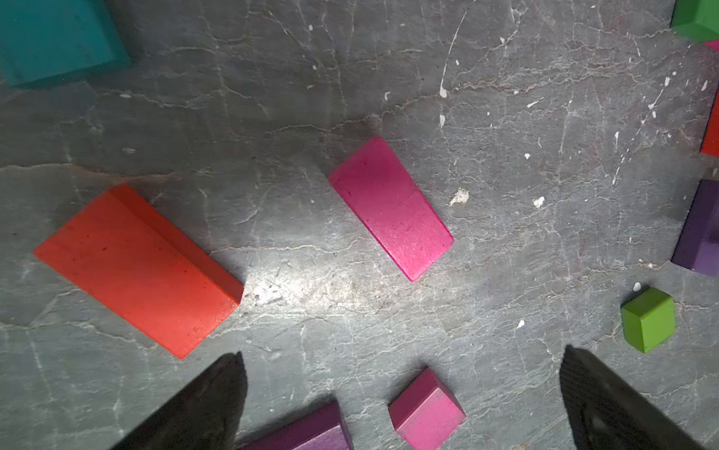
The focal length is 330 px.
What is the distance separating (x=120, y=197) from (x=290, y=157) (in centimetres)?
6.0

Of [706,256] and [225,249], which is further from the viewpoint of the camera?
[706,256]

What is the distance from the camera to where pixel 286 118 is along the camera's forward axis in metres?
0.142

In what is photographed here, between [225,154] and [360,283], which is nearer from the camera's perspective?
[225,154]

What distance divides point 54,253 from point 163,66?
0.227 ft

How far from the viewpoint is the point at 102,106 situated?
13.0 cm

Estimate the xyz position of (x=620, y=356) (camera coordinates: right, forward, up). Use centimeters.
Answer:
(18.9, 22.7, -8.9)

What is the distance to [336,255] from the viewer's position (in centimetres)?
16.3

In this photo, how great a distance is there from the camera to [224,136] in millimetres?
139

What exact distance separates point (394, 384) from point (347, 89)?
0.146 metres

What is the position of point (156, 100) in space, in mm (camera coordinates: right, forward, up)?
(-75, 132, 45)

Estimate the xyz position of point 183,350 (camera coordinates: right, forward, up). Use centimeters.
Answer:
(-6.7, 14.5, -4.4)

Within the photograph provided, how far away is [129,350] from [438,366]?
0.146 meters

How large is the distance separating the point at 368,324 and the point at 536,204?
0.367 ft

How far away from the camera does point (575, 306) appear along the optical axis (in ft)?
0.671

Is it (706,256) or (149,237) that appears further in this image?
(706,256)

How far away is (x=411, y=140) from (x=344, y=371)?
0.115 m

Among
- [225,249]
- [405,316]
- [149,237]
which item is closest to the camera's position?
[149,237]

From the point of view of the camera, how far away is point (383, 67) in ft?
0.467

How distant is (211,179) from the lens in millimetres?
143

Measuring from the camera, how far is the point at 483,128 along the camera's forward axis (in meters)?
0.159

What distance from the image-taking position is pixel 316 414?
0.590 feet

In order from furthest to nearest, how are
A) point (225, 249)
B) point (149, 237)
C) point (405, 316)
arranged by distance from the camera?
point (405, 316), point (225, 249), point (149, 237)
